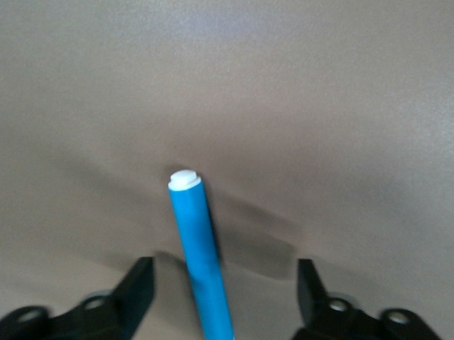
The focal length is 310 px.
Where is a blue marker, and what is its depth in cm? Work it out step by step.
Pixel: (186, 186)
Endpoints: (186, 263), (217, 257)
Span in pixels = sqrt((217 - 186)^2 + (263 - 257)^2) = 32 px
Real span: about 1.5 cm
Depth = focal length * real span / span in pixels = 310 * 1.5 / 32 = 14.5 cm
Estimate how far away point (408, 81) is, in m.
0.134
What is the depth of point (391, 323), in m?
0.099
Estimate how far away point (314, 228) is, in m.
0.153
